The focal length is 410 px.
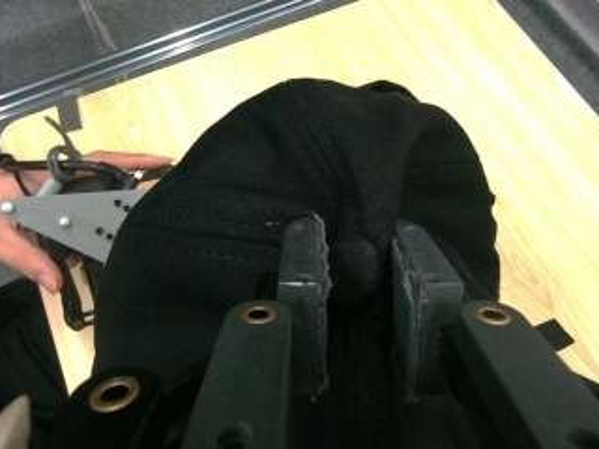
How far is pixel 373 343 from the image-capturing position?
0.310 ft

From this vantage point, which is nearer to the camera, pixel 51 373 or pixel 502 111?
pixel 51 373

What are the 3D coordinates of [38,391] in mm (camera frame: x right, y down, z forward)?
(-251, 161, 399)

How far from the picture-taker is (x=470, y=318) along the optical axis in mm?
68

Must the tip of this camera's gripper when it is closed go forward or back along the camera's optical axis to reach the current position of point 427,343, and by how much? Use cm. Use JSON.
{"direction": "back", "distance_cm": 3.4}

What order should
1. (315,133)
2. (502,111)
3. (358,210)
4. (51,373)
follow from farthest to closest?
(502,111)
(51,373)
(315,133)
(358,210)

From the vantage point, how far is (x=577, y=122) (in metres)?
0.439

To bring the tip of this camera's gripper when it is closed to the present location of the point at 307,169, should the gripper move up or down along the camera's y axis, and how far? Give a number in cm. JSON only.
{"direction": "up", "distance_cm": 2.3}

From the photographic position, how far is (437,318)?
2.99 inches

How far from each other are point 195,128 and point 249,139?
1.049ft

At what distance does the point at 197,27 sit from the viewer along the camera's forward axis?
50.04 inches

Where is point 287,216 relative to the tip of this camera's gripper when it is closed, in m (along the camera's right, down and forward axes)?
(-0.017, -0.009, 0.004)

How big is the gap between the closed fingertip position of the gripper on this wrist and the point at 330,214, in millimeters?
10

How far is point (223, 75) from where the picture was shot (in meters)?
0.458

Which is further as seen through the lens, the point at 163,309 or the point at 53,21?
the point at 53,21

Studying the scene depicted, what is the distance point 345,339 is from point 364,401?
1.4 centimetres

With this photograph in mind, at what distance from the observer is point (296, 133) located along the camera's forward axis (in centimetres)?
12.7

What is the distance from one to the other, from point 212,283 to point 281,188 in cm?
3.4

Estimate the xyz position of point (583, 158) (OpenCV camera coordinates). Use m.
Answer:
(0.305, -0.072, 0.422)

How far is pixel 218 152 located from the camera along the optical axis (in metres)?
0.135

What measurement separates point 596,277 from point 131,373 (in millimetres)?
439

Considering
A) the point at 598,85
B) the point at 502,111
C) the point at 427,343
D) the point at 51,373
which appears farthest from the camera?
the point at 598,85

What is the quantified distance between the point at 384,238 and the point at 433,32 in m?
0.478

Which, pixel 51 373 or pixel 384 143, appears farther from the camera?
pixel 51 373

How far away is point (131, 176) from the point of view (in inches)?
11.27

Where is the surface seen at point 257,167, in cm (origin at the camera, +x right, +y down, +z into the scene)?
(-1.3, -1.8, 12.7)

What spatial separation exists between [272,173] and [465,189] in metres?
0.083
